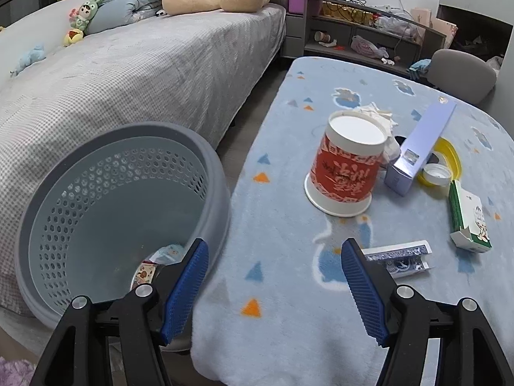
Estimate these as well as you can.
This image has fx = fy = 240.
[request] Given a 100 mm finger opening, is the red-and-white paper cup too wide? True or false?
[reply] False
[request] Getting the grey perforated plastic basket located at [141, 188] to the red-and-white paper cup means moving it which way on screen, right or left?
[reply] Right
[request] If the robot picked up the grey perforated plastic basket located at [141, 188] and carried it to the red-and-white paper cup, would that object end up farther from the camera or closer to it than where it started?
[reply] Closer
